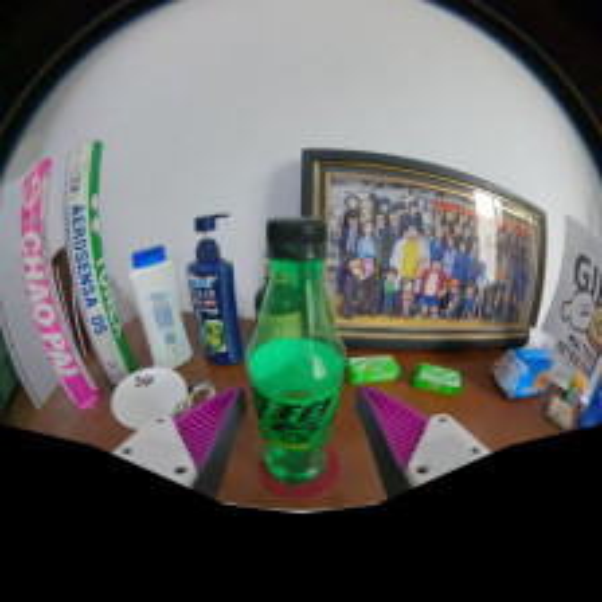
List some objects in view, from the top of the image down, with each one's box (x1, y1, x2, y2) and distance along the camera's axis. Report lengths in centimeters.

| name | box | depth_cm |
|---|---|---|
| framed group picture | [301, 148, 546, 349] | 37.8 |
| dark blue pump bottle | [185, 215, 245, 366] | 31.5 |
| green soda bottle | [245, 218, 347, 484] | 11.8 |
| white bottle with blue cap | [129, 245, 194, 368] | 29.3 |
| green soap package | [347, 355, 400, 384] | 35.1 |
| green soap package | [414, 363, 462, 395] | 31.8 |
| white cup | [110, 368, 215, 430] | 21.4 |
| red round coaster | [261, 446, 339, 500] | 19.9 |

